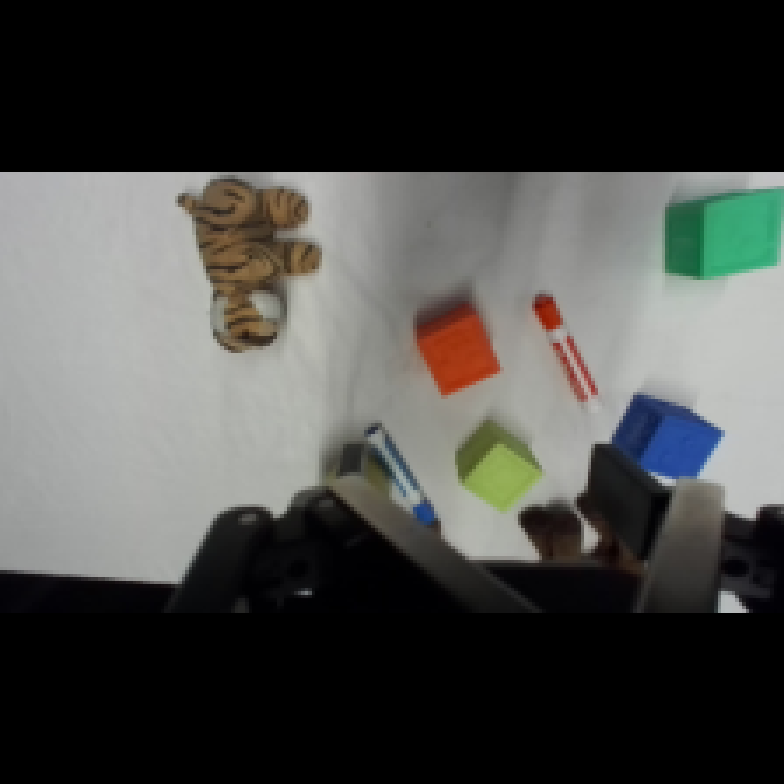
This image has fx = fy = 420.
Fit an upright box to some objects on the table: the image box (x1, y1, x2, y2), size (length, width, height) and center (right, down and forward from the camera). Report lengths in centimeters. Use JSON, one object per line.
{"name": "brown plush toy", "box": [178, 178, 322, 354], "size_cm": [12.7, 9.5, 7.5], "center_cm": [-11.0, -10.6, 35.0]}
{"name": "green block", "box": [458, 420, 542, 511], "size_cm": [6.3, 6.3, 5.4], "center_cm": [10.2, 6.7, 41.7]}
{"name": "blue marker", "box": [364, 424, 438, 525], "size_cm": [13.1, 2.1, 1.6], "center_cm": [1.1, 9.0, 44.9]}

